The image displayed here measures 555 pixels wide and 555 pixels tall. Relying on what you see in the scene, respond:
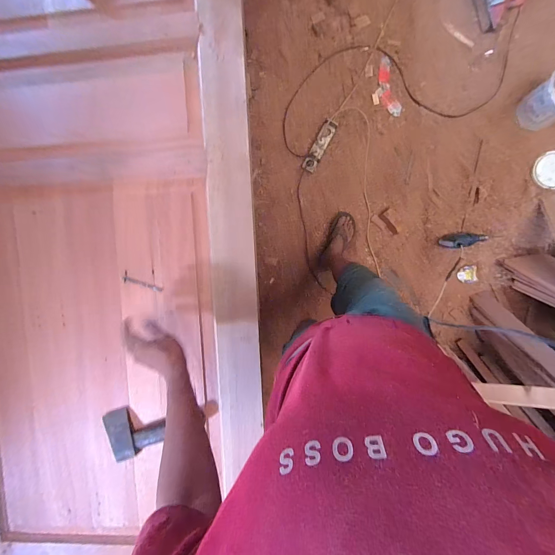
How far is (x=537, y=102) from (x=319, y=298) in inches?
53.26

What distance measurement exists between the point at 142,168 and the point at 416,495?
0.790m

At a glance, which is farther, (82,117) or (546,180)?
(546,180)

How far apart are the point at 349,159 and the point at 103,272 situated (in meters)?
1.226

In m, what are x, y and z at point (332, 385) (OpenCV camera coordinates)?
(0.055, 0.109, 0.292)

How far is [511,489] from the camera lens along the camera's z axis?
16.4cm

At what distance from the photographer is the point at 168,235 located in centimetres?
70.1

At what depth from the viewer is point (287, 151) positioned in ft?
4.967

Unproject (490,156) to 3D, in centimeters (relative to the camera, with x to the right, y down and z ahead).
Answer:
(110.5, -62.5, 149.8)

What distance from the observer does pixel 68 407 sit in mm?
779

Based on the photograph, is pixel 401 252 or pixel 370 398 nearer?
pixel 370 398

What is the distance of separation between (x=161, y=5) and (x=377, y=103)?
1120mm

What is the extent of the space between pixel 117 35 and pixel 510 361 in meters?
1.786

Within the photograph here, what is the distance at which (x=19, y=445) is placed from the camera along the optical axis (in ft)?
2.637

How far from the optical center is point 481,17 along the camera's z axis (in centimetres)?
146.6

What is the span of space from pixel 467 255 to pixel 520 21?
3.774ft

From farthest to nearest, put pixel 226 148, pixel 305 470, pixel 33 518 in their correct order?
pixel 33 518 > pixel 226 148 > pixel 305 470

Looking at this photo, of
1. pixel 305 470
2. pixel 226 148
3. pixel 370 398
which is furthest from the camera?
pixel 226 148

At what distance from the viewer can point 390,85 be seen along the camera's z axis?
148.1 cm

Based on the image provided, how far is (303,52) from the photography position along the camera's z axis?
150.8cm

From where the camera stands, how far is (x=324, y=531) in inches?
6.37

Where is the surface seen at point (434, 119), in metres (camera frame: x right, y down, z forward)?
(0.798, -0.803, 1.472)

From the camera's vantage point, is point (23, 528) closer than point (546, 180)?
Yes
